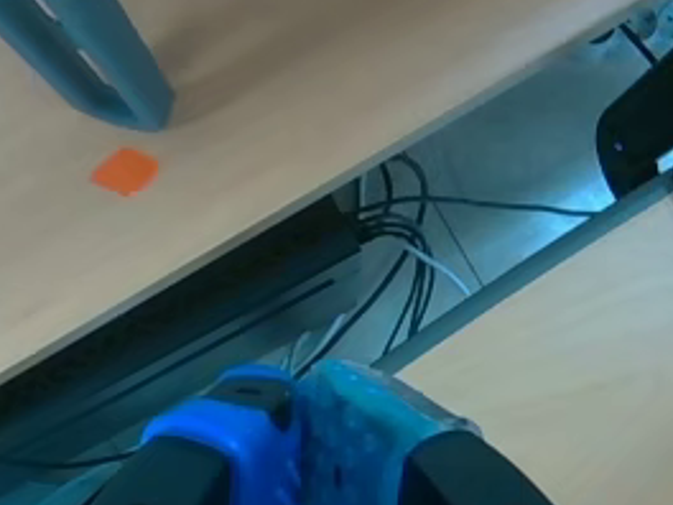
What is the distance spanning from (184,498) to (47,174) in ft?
1.186

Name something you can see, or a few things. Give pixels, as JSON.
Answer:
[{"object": "grey table leg", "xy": [65, 42]}]

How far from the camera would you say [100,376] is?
1.917 feet

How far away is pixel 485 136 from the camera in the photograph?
1060 millimetres

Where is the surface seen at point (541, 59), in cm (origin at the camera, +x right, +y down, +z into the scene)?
(8.3, -7.8, 44.2)

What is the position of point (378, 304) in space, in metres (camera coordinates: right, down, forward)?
(0.041, 0.055, 1.040)

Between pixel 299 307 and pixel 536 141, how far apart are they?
42.6 centimetres

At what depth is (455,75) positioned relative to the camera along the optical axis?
436 millimetres

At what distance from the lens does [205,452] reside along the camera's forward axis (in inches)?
4.10

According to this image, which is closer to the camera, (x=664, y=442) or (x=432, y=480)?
(x=432, y=480)

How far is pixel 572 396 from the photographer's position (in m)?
0.405

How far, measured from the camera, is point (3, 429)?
0.592 m

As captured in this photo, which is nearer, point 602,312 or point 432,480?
point 432,480

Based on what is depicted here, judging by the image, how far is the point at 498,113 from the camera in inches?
41.90

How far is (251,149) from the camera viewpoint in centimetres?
43.4

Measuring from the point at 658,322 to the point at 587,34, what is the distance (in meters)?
0.124

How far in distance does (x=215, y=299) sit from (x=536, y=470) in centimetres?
24.4

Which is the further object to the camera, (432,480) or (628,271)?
(628,271)
